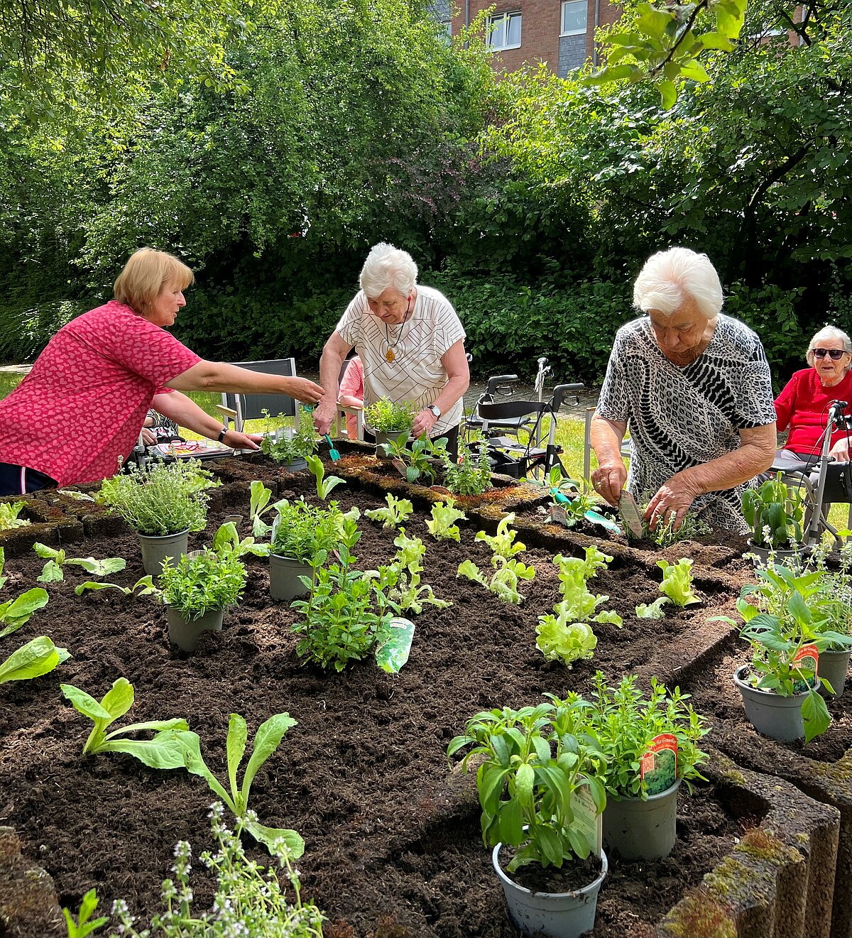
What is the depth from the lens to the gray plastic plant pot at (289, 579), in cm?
237.1
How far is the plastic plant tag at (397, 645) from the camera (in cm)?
203.3
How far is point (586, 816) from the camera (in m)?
1.196
